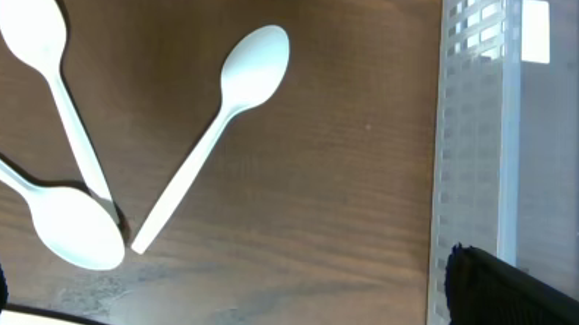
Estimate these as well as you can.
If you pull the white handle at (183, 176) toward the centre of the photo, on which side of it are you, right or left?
right
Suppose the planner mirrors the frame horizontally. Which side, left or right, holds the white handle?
right
